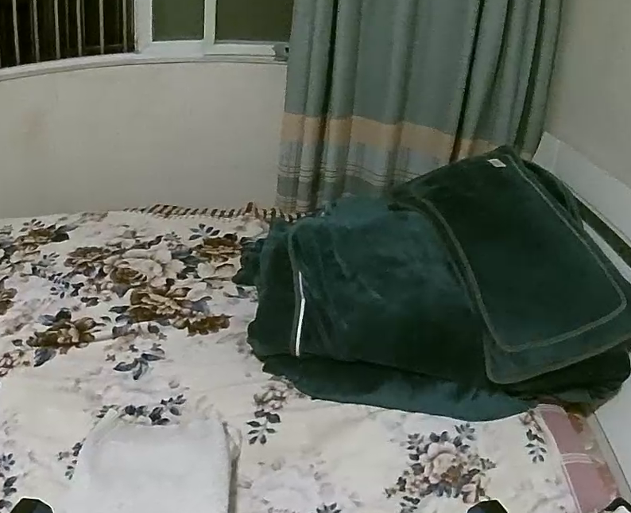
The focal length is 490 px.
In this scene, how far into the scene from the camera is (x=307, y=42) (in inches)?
61.62

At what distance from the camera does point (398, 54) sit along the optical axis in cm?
159.8

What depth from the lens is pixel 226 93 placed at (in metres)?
1.736

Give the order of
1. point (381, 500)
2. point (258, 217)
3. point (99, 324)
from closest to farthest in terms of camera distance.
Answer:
point (381, 500), point (99, 324), point (258, 217)

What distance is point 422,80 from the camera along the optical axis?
1658 millimetres

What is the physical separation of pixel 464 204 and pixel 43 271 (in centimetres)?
120.2

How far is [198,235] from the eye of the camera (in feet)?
5.062

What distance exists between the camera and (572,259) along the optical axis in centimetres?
102.6

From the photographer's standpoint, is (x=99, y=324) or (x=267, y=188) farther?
(x=267, y=188)

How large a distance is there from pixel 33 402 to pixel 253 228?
2.958 ft

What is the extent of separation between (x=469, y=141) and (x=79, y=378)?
1.515m

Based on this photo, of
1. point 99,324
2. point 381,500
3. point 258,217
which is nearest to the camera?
point 381,500

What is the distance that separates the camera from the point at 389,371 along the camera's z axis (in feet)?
3.037

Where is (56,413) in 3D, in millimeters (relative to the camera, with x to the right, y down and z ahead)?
(-538, 310, 873)

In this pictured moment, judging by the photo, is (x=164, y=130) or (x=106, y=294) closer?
(x=106, y=294)

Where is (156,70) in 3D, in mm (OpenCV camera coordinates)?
(-566, -728, 1695)

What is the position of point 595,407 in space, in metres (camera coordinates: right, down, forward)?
(0.743, 0.346, 1.082)

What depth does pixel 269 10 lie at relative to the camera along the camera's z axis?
5.638ft

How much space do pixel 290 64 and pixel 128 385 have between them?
1.195m

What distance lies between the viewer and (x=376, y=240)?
105.5 centimetres

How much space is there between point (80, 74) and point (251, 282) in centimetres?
115.2

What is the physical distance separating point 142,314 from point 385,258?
2.042ft

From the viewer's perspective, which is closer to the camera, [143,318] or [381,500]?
[381,500]
